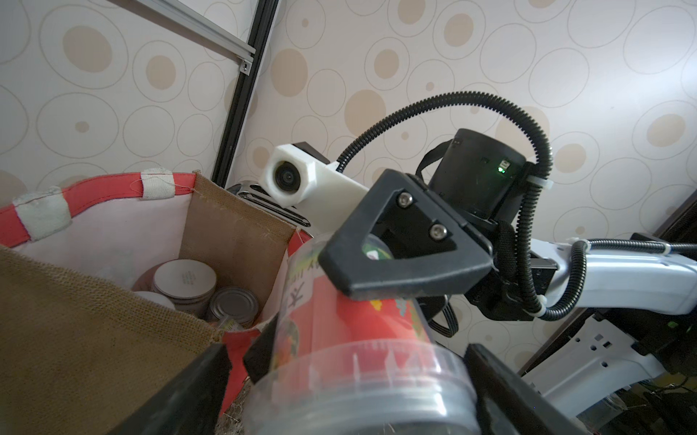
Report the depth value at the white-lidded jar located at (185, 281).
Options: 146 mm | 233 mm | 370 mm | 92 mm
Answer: 370 mm
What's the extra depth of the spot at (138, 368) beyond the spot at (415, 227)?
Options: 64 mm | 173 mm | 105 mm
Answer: 64 mm
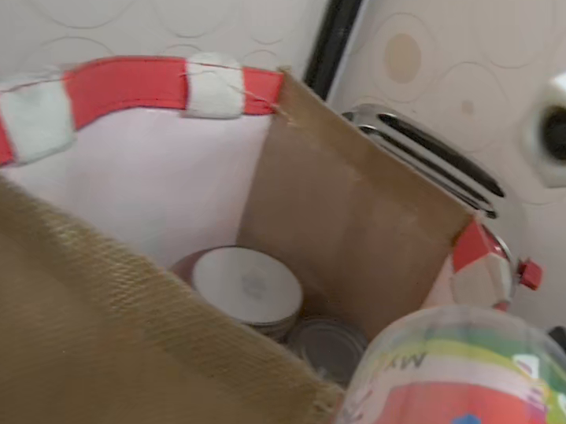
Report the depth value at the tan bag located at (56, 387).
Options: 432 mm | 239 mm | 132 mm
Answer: 239 mm
